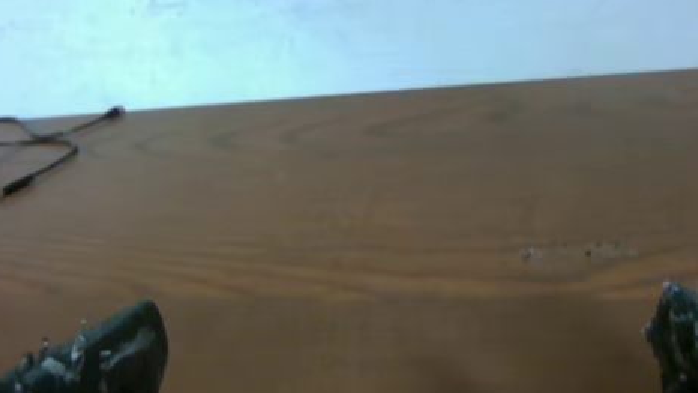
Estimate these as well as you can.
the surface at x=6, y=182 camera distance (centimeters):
62.3
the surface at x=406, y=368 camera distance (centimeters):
30.1
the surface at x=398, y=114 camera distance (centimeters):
57.1
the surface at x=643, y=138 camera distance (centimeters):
43.6
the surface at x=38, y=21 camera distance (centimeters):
68.9
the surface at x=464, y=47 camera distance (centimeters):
57.0
